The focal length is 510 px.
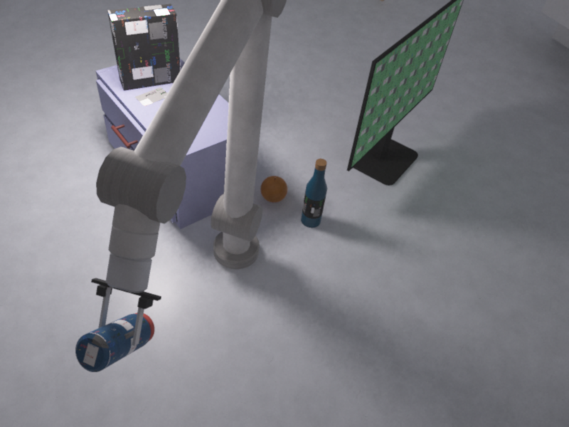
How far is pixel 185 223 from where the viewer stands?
1451 mm

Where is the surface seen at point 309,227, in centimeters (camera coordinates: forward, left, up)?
(149.8, -7.4, -4.1)

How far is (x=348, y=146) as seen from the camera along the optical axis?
5.821 feet

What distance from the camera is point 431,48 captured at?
5.040 feet

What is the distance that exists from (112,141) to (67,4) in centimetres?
106.4

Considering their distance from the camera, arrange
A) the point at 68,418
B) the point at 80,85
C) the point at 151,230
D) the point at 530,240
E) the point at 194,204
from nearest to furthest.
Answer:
the point at 151,230
the point at 68,418
the point at 194,204
the point at 530,240
the point at 80,85

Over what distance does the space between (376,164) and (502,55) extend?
107.0cm

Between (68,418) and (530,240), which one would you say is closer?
(68,418)

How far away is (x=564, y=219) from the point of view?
161.4 cm

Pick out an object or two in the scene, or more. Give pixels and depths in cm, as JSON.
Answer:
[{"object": "bottle", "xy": [315, 196], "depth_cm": 140.4}, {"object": "box", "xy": [146, 45], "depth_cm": 137.5}, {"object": "monitor", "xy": [399, 95], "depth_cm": 150.0}, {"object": "jar", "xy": [112, 342], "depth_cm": 77.8}]

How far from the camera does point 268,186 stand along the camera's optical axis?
1.506 m

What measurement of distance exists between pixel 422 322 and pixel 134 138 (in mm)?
920

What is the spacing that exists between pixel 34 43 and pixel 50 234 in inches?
41.45

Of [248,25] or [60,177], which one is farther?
[60,177]

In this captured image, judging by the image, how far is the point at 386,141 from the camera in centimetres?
167.2

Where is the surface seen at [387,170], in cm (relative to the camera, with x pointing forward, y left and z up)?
(168.9, -34.2, 14.3)

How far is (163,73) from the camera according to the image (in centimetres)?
145.5

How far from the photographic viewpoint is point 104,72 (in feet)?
4.909
